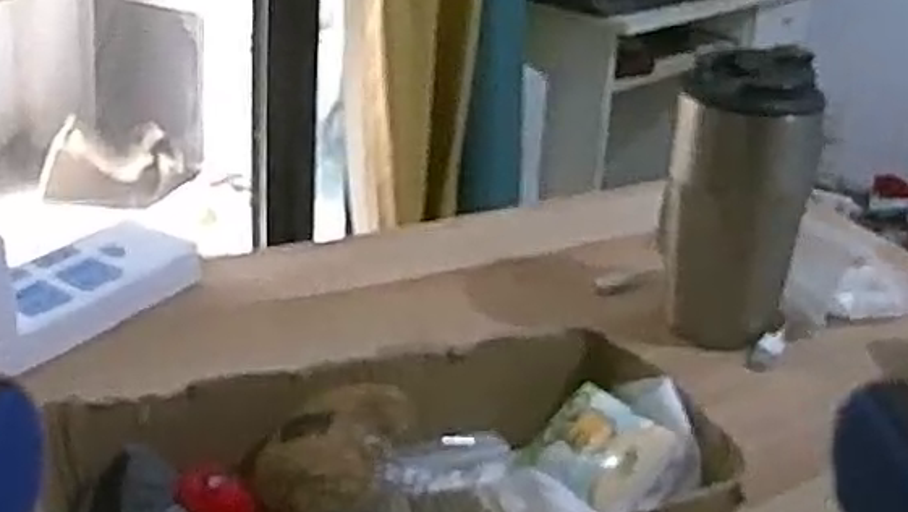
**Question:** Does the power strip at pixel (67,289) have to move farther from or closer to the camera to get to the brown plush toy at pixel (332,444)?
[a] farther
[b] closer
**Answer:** b

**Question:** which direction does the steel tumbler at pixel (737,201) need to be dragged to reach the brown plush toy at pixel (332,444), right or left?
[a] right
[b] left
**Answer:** b

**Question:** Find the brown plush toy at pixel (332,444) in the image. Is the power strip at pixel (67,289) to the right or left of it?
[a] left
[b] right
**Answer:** a

